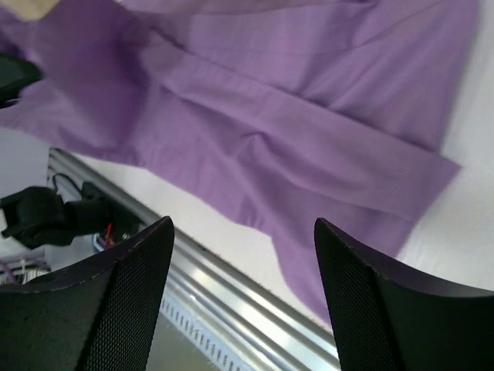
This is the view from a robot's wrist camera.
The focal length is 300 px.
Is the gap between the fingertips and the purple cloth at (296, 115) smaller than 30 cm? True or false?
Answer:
True.
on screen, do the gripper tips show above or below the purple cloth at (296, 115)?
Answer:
Below.
